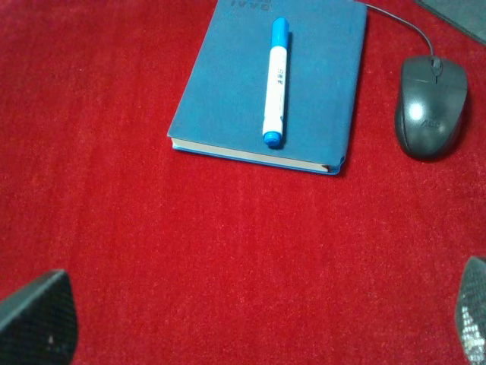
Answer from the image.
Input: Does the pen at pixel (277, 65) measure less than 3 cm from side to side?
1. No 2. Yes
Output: 2. Yes
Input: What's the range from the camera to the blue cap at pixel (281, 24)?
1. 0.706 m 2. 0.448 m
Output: 2. 0.448 m
